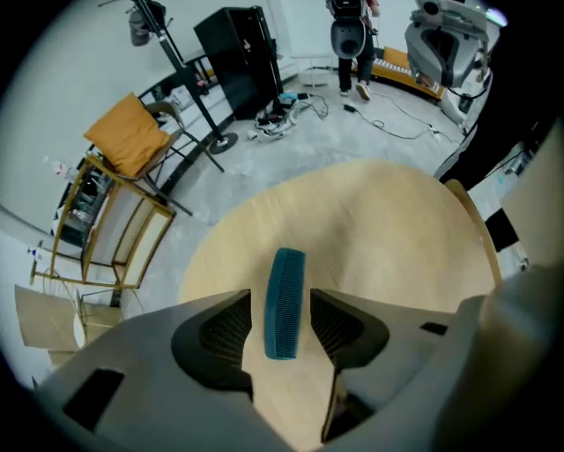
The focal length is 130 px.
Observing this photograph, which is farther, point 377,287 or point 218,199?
point 218,199

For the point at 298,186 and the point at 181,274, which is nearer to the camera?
the point at 298,186

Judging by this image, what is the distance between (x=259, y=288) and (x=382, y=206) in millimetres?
187

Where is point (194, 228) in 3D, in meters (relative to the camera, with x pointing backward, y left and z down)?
(-0.768, 0.550, 0.014)

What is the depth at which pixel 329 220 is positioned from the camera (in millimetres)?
158

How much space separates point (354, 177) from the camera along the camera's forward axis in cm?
17.5

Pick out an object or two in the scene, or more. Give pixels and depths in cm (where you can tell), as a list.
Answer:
- teal comb (286, 292)
- table (397, 230): 13.7 cm

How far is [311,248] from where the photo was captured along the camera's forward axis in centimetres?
14.9

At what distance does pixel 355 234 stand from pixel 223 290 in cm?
17.3

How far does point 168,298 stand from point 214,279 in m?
0.856

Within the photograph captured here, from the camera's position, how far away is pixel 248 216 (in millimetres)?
179

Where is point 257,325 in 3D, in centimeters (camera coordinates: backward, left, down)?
(-13.2, 2.6, 11.4)

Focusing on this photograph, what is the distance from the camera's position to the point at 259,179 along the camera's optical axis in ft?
2.668

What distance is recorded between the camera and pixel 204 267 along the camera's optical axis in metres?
0.164

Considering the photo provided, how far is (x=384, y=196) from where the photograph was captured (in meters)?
0.157

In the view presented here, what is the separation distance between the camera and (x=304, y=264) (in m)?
0.141

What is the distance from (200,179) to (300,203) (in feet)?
3.494

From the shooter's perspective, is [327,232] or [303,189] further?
[303,189]
